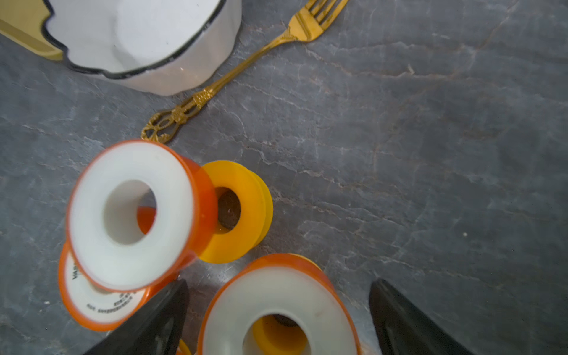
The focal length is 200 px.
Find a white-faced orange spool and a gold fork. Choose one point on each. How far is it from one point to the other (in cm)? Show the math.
White-faced orange spool: pixel (277, 306), depth ~ 9.5 cm
Gold fork: pixel (304, 25), depth ~ 15.2 cm
Gap in the image plane ~ 16.7 cm
Depth gap = 15.2 - 9.5 = 5.7 cm
Distance = sqrt(gap in the image plane**2 + depth gap**2) = sqrt(16.7**2 + 5.7**2) = 17.6 cm
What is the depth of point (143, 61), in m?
0.161
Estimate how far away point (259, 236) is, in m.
0.117
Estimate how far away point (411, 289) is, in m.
0.123
